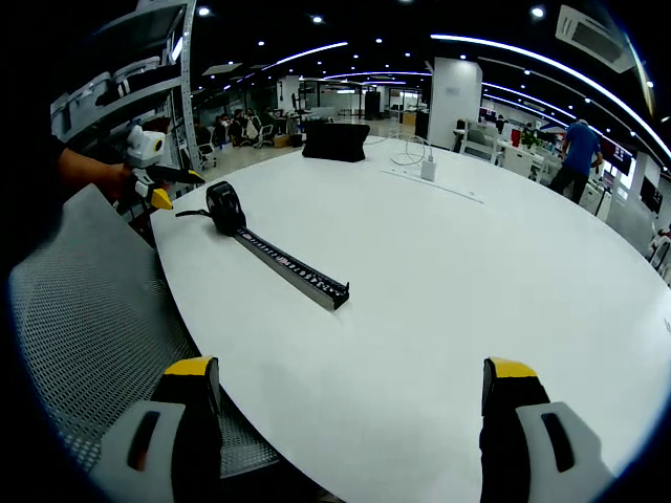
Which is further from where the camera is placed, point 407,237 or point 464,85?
point 464,85

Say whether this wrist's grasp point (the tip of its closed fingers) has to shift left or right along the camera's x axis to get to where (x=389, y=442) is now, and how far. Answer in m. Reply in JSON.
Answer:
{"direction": "right", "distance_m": 0.031}

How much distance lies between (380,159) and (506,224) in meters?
0.479

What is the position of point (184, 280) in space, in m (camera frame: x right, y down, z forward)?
(-0.238, 0.034, 0.267)

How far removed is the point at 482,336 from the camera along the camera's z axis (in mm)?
197

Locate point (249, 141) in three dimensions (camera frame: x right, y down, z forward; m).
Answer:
(-2.171, -2.633, 4.245)

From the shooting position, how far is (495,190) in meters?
0.546

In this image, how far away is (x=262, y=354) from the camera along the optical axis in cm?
19.0

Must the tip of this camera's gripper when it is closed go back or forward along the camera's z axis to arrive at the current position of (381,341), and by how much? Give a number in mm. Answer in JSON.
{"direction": "forward", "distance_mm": 78}

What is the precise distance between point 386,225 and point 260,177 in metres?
0.431

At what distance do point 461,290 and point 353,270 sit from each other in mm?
141

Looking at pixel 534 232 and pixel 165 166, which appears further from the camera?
pixel 534 232

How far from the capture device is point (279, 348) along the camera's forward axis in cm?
19.7

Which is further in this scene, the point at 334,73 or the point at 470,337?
the point at 334,73

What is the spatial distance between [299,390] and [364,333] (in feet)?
0.276

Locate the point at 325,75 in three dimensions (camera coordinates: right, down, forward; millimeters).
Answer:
(-555, -5315, 4899)

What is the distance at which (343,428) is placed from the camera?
139mm

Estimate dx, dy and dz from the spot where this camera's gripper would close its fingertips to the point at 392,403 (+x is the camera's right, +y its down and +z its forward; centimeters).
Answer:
(3.6, 6.0, 2.8)

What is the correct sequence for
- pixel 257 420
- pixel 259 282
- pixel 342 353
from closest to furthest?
pixel 257 420 < pixel 342 353 < pixel 259 282

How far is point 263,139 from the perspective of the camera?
167.86 inches

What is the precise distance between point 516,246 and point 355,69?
276.16 inches

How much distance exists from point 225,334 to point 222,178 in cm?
61.5

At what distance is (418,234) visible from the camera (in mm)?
347

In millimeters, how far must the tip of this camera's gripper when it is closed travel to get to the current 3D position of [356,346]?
79

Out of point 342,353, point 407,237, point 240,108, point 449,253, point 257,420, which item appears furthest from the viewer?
point 240,108

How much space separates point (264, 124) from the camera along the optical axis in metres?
4.248

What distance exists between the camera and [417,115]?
464.1cm
